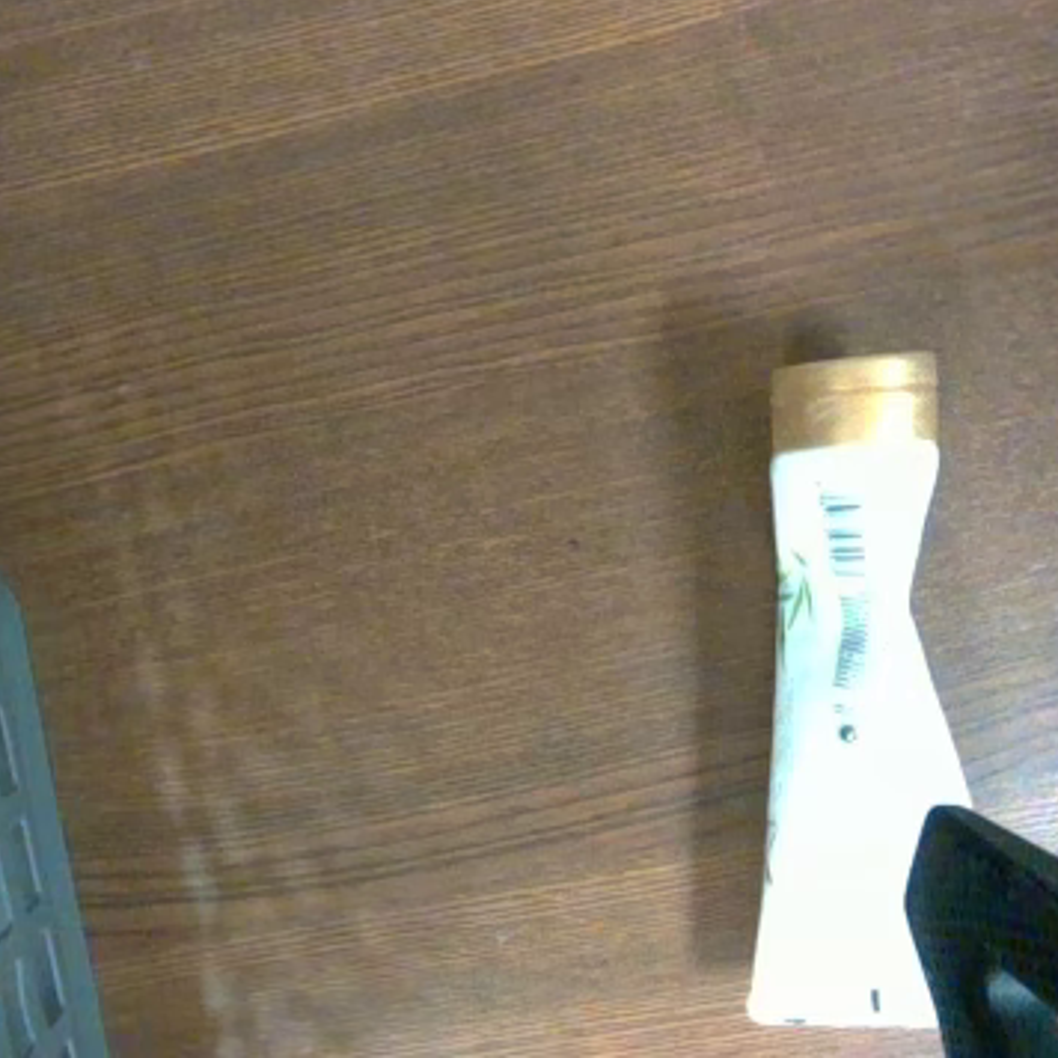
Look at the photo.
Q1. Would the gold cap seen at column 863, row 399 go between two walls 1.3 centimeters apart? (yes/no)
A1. No

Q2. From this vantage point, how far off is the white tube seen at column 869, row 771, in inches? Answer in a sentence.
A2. The distance from the camera to the white tube seen at column 869, row 771 is 11.7 inches.

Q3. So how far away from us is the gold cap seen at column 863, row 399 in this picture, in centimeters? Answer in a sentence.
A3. The camera sees the gold cap seen at column 863, row 399 at a depth of 29.1 centimeters.

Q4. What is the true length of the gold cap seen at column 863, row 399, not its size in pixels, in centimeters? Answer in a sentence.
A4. The overall length of the gold cap seen at column 863, row 399 works out to 4.7 centimeters.

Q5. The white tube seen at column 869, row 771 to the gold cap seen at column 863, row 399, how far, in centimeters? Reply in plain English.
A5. Straight-line distance, the white tube seen at column 869, row 771 to the gold cap seen at column 863, row 399: 11.4 centimeters.

